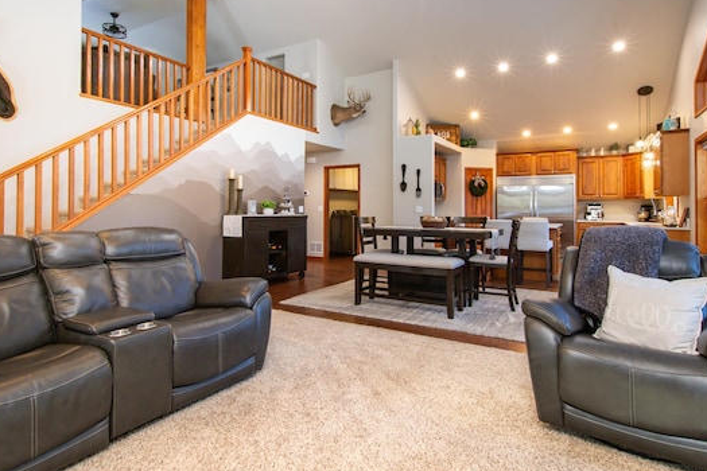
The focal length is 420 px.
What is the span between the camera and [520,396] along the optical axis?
245 centimetres

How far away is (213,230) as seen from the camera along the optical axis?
18.8 feet

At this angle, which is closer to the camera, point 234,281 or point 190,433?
point 190,433

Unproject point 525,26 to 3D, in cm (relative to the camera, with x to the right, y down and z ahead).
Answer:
(253, -309, 637)

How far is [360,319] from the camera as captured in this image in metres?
4.05

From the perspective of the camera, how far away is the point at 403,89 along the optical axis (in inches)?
309

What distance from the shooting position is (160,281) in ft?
8.64

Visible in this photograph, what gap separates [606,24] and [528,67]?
120cm

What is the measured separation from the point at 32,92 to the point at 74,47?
2.41 feet

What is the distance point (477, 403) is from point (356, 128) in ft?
22.4

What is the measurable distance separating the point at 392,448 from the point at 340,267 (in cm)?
592

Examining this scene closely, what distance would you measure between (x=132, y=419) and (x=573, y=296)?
7.80 feet

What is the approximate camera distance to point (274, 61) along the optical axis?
8.28m

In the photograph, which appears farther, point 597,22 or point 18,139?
point 597,22

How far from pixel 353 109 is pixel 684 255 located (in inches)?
257

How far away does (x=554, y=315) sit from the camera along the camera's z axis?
81.8 inches

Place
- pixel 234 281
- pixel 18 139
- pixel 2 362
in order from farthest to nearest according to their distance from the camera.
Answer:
pixel 18 139
pixel 234 281
pixel 2 362

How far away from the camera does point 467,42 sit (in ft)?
22.5

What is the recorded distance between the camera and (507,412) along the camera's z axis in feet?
7.42

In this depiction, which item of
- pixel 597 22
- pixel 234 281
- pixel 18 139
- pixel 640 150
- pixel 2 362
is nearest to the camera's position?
pixel 2 362

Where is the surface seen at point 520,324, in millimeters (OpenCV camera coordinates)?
(1506, 815, 3922)

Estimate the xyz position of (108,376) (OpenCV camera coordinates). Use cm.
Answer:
(-108, 62, 177)
